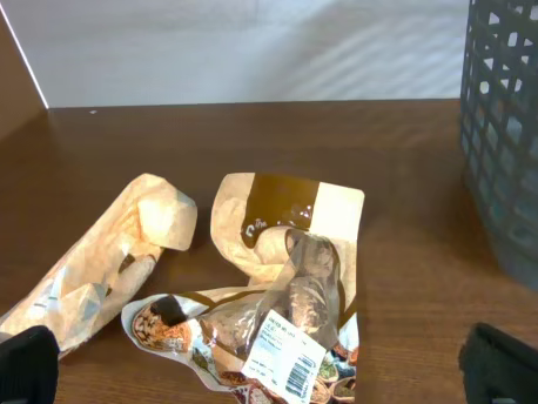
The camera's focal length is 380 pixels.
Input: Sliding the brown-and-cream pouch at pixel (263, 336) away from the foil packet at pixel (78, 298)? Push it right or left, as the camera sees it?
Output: right
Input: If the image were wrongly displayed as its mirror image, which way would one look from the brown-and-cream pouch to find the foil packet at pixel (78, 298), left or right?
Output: right
